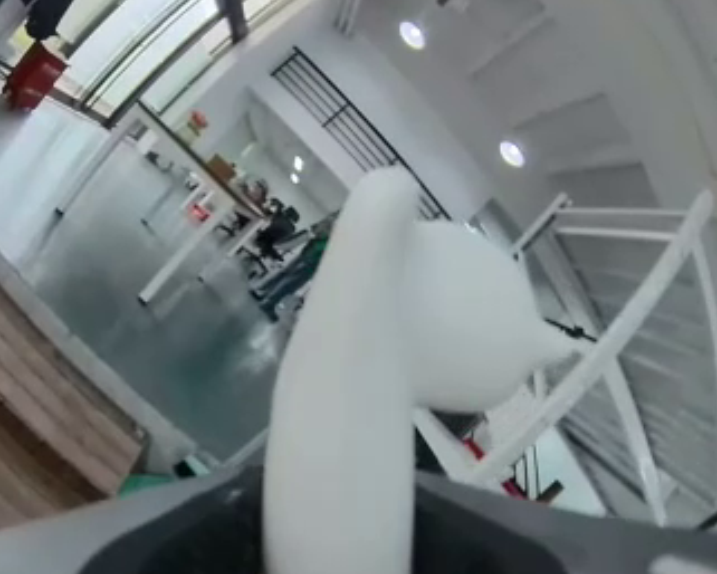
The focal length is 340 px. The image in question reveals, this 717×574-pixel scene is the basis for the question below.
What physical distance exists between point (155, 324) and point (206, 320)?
55.4 centimetres

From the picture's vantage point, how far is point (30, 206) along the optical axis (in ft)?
3.52

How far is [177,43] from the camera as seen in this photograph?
3434 mm

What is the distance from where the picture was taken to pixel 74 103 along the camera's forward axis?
2.72m

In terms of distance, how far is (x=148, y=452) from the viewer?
98.6cm

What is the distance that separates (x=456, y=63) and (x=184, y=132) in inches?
256.53

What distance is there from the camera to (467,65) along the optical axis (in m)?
5.95

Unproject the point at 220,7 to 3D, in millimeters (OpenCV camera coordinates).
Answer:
(-1637, -3651, 3427)

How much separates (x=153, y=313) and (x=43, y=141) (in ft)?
5.41

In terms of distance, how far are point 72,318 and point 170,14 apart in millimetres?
3939

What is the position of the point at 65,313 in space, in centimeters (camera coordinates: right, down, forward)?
(-98.9, 7.9, 88.8)

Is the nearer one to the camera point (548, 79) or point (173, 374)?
point (173, 374)

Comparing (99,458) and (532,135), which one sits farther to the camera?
(532,135)

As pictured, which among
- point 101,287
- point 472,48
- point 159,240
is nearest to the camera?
point 101,287

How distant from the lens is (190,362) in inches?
54.95

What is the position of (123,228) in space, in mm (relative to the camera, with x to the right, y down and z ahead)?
(-1489, -399, 1837)

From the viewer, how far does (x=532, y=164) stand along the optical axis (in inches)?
273.30

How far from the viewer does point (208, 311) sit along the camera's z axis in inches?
81.22

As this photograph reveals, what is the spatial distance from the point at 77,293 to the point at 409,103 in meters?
6.79

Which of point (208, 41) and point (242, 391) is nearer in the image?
point (242, 391)

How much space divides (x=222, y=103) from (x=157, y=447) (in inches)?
237.51

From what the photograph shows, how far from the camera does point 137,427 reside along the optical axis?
3.092ft

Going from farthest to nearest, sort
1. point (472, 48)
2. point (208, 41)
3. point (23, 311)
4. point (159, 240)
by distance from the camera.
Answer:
point (472, 48), point (208, 41), point (159, 240), point (23, 311)
